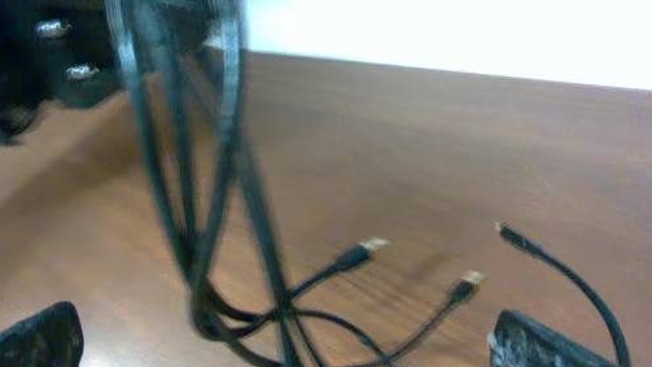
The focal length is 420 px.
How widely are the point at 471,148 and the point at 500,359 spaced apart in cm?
51.0

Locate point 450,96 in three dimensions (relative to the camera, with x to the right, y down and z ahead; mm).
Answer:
(189, -133, 662)

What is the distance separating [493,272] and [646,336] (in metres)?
0.13

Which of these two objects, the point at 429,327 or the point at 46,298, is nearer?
the point at 429,327

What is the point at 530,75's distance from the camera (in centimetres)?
64.3

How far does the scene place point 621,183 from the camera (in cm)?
48.1

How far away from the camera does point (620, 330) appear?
0.38m

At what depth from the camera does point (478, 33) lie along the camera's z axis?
0.64m

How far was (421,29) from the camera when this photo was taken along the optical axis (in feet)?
2.26

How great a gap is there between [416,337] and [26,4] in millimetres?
400

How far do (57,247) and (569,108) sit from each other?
80.8 cm

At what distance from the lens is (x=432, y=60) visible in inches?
28.39

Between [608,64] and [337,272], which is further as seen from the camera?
[608,64]

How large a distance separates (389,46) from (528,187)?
0.37 metres

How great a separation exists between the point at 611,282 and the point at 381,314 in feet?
0.70

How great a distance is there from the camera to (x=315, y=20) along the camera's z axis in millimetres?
799

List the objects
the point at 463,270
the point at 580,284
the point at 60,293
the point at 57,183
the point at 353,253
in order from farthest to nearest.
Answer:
the point at 57,183, the point at 60,293, the point at 353,253, the point at 463,270, the point at 580,284

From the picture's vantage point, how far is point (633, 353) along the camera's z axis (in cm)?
36.9

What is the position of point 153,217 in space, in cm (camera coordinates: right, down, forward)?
(-28.0, 5.5, 66.2)

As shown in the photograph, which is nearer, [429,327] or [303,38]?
[429,327]

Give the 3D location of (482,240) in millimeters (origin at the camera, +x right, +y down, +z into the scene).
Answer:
(171, 62, 478)

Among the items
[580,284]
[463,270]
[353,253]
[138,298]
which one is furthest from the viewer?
[138,298]

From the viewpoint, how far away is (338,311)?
1.521ft
